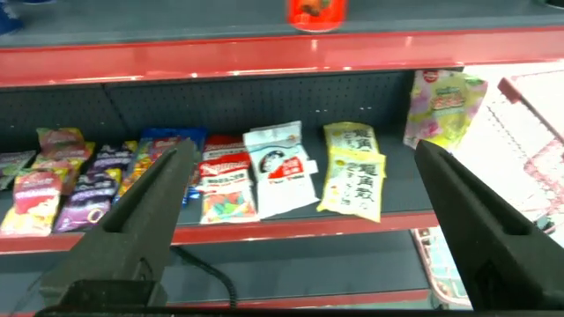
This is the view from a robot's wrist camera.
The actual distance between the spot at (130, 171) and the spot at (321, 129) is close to 50.2cm.
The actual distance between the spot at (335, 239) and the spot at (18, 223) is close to 87.2cm.
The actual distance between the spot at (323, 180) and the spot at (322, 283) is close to 42.2cm.
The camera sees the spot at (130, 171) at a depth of 69.3cm.
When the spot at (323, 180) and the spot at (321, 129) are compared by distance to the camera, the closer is the spot at (323, 180).
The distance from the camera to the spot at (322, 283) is 93.4cm.
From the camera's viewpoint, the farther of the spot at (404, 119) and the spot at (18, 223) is the spot at (404, 119).
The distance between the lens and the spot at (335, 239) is 102.2cm.
